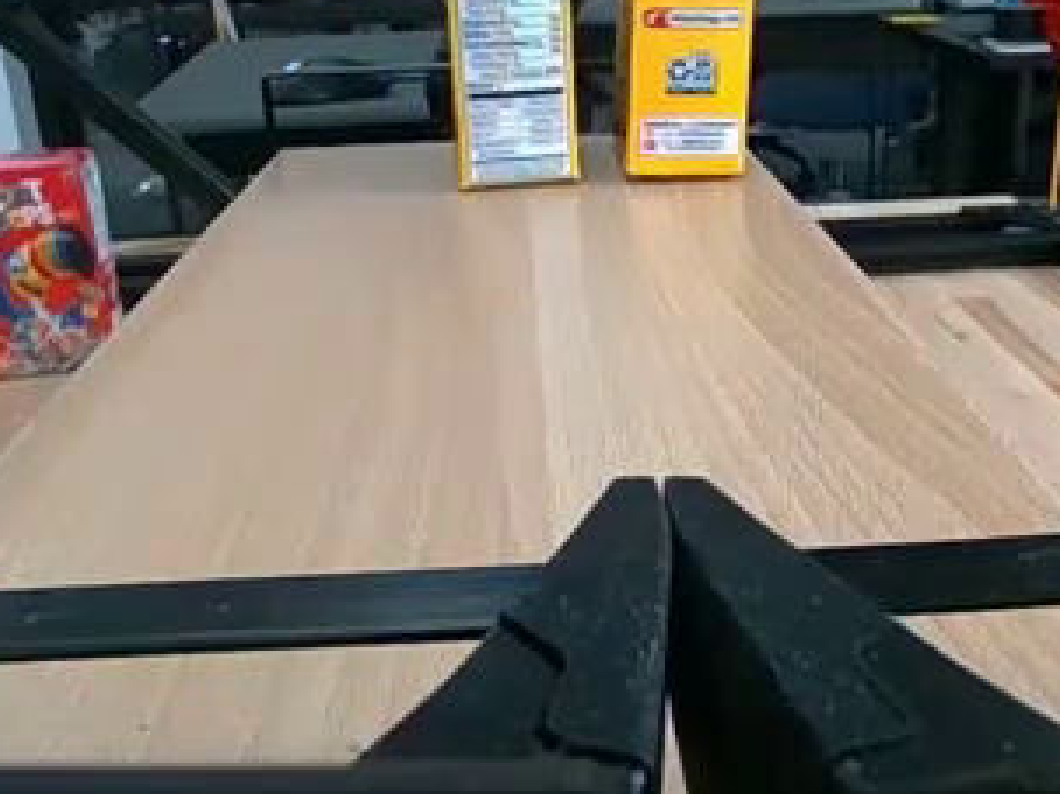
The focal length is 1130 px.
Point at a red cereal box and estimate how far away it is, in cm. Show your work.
Location: (26, 208)
Endpoints: (15, 157), (54, 367)
Size in the image = √((54 − 15)² + (367 − 157)²) = 214 px
Actual size ≈ 12.1 cm
Distance = focal length × actual size / size in the image = 1130 × 12.1 / 214 = 63.9 cm
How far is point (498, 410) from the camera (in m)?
0.244
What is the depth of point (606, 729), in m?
0.060
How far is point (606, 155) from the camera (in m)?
0.463
